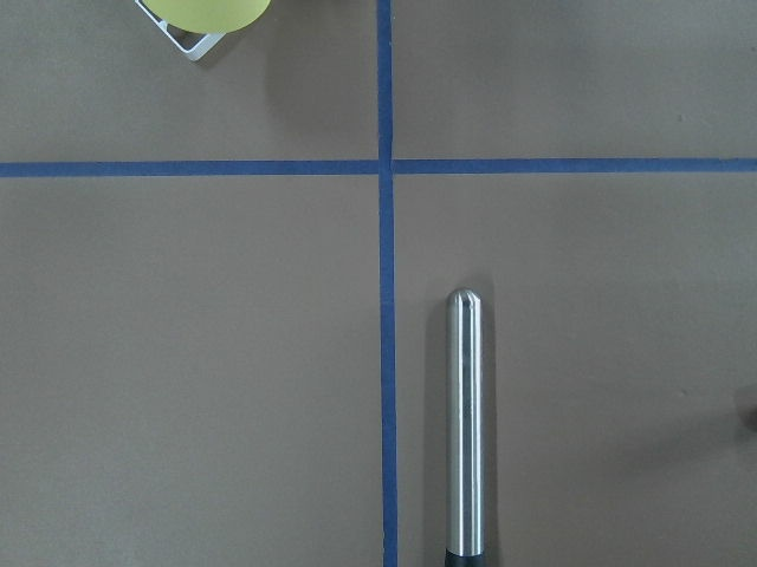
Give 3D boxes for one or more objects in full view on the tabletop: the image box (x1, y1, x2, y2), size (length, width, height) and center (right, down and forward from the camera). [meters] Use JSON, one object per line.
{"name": "silver metal rod", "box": [447, 289, 484, 556], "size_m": [0.172, 0.024, 0.021], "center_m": [0.058, 0.091, 0.368]}

